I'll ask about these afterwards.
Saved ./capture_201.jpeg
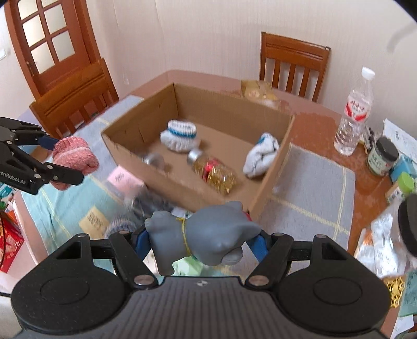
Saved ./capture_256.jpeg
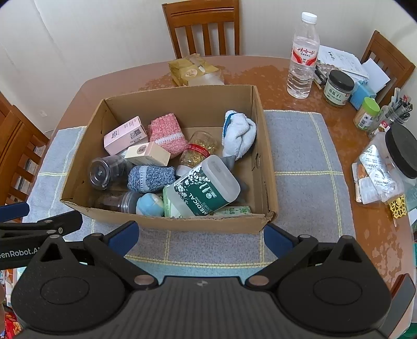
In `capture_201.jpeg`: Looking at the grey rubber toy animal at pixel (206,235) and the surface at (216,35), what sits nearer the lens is the grey rubber toy animal at pixel (206,235).
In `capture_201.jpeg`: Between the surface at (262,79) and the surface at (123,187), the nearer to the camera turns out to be the surface at (123,187).
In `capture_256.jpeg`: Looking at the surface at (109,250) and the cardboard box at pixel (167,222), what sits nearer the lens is the surface at (109,250).
